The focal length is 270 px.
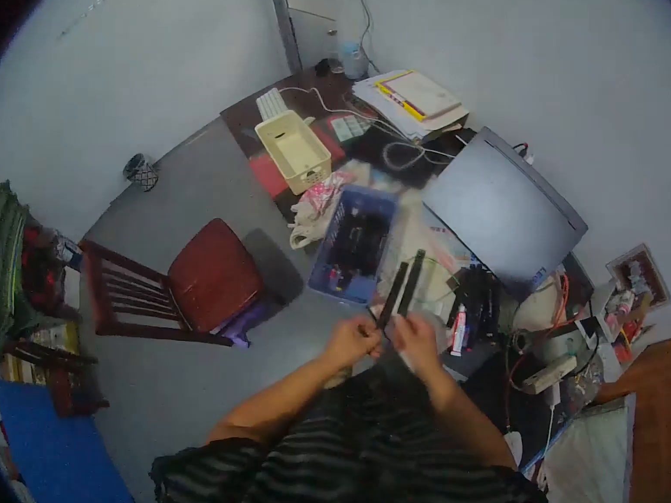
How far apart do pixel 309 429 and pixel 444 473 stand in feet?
0.537

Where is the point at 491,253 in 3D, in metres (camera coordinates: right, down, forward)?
(0.357, 0.001, 0.541)

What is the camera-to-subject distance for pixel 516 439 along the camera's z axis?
0.387 m

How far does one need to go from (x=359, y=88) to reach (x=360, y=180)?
1.192 feet

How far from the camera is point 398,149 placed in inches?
27.83

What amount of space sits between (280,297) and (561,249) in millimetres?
1390

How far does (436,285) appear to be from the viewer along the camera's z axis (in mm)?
577

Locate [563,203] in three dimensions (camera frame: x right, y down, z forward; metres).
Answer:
(0.511, -0.118, 0.436)

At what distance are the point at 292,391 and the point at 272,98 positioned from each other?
41.04 inches

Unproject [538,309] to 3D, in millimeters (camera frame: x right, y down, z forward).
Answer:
(494, 136, 503)

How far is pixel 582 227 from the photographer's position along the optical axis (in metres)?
0.419

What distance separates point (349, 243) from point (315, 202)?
5.52 inches

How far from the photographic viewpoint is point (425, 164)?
68.2 centimetres

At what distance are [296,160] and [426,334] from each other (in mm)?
588

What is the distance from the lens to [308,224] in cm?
63.5

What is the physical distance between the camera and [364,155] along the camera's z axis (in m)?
0.763

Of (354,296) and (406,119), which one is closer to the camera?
(354,296)

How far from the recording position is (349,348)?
15.37 inches

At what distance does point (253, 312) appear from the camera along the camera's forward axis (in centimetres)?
129.5

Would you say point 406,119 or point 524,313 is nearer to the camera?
point 524,313
